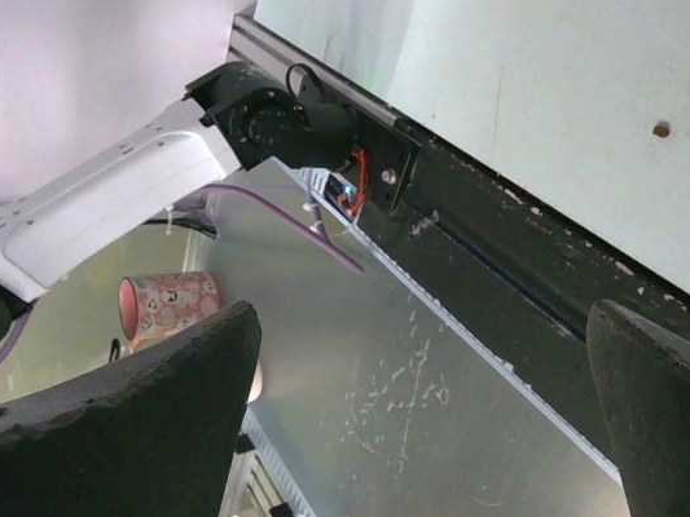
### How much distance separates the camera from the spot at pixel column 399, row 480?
535 mm

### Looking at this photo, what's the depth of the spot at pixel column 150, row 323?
780 mm

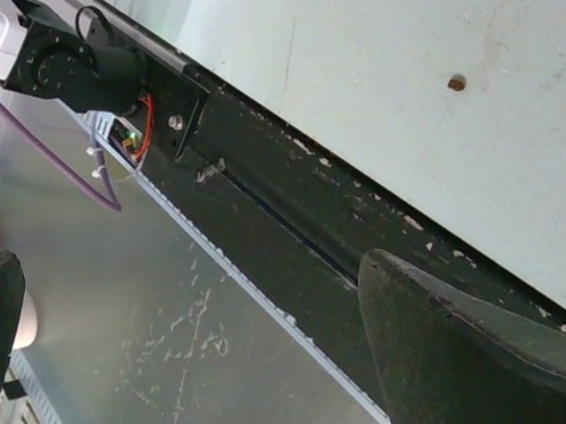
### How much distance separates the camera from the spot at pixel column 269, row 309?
457 mm

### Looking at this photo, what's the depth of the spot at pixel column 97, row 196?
582 mm

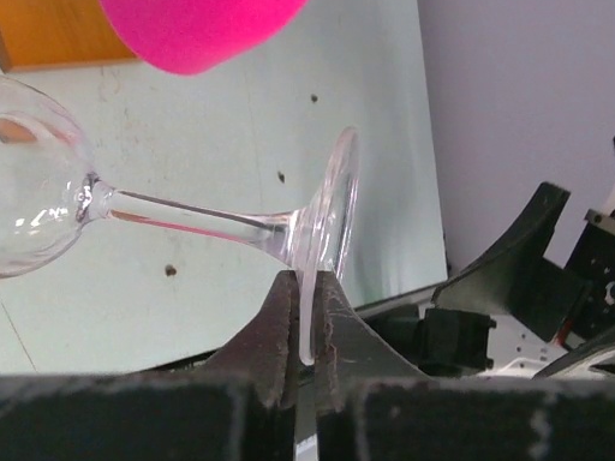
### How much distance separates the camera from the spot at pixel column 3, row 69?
363 mm

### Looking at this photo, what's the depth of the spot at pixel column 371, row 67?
746 mm

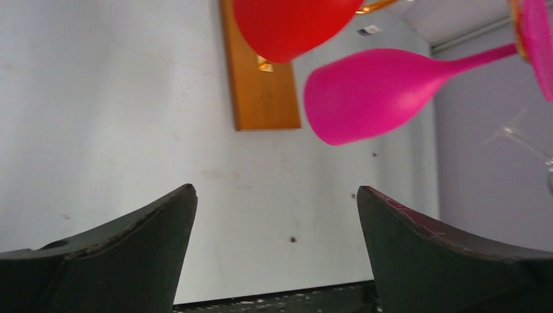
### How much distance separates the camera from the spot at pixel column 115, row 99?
324 mm

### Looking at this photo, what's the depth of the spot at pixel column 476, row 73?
859 mm

